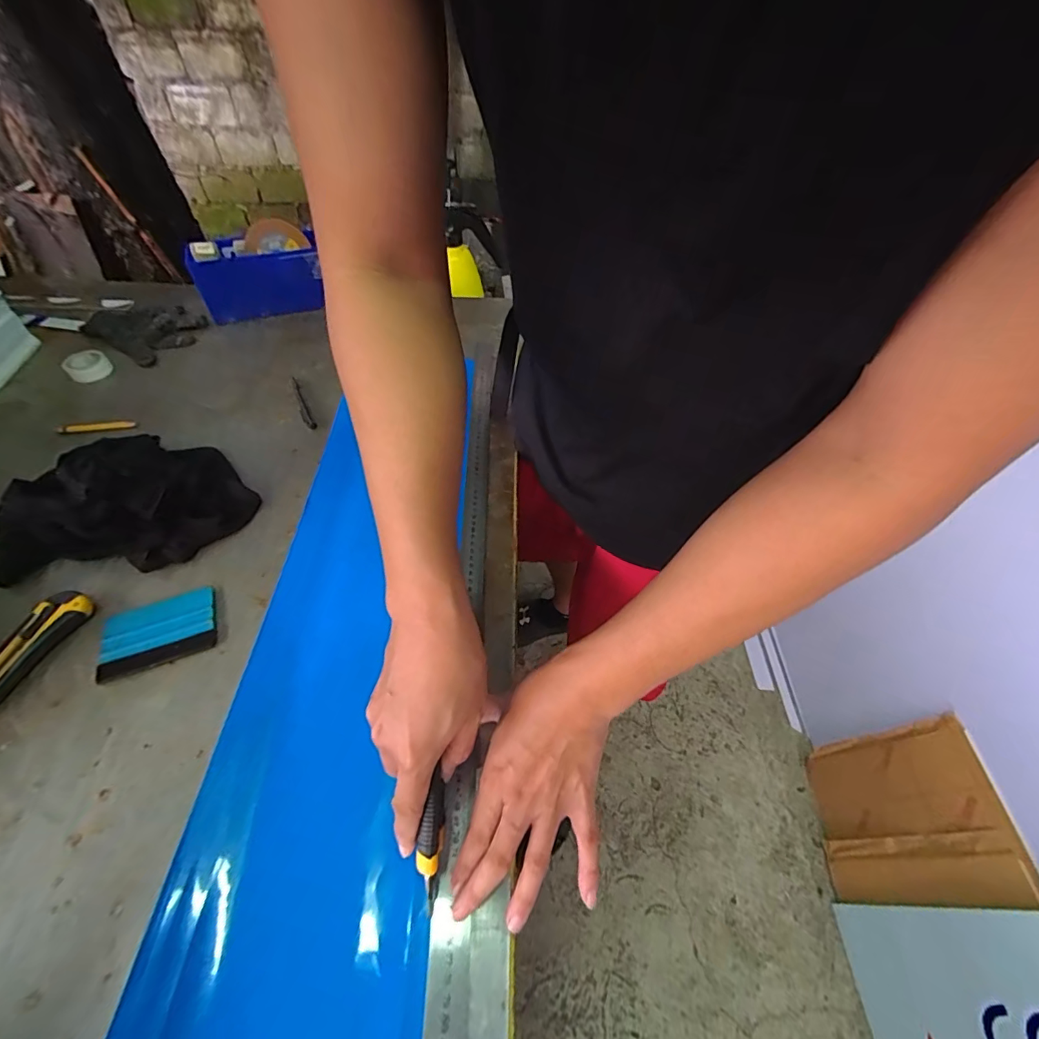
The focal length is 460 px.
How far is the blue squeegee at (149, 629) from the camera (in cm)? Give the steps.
Edges: (98, 652), (217, 614)
Physical size ≈ 12.2 cm
Apparent size = √((217 - 98)² + (652 - 614)²) = 125 px
Depth = focal length · physical size / apparent size = 460 · 12.2 / 125 = 44.9 cm
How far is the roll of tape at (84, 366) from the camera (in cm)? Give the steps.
Edges: (61, 366), (113, 366)
Physical size ≈ 7.9 cm
Apparent size = 113 - 61 = 52 px
Depth = focal length · physical size / apparent size = 460 · 7.9 / 52 = 69.9 cm
